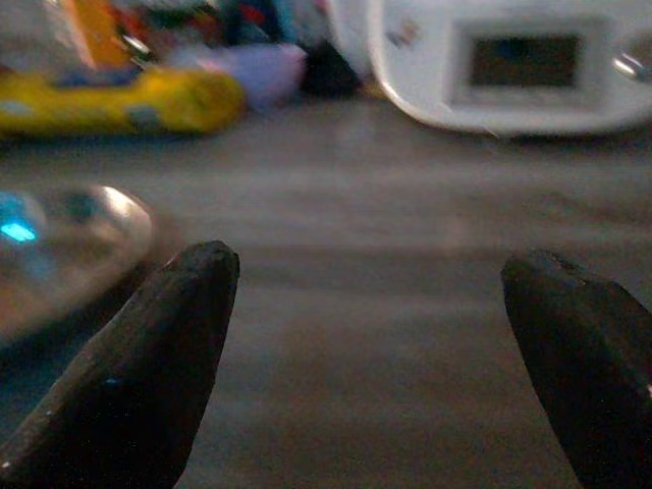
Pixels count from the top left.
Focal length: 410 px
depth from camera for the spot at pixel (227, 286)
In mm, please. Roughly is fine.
The spot at pixel (227, 286) appears at a camera distance of 94 millimeters.
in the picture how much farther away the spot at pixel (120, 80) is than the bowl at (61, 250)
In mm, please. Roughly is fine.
The camera's distance to the spot at pixel (120, 80) is greater than its distance to the bowl at (61, 250) by 197 millimeters.
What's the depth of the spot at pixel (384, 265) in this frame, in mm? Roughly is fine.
From where the picture was taken, the spot at pixel (384, 265) is about 220 millimeters away.
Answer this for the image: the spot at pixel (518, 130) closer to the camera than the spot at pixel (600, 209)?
nope
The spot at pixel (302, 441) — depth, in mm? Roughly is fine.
From the lens, the spot at pixel (302, 441) is about 137 millimeters away.
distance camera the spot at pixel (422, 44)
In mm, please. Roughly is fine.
The spot at pixel (422, 44) sits 378 millimeters from the camera.
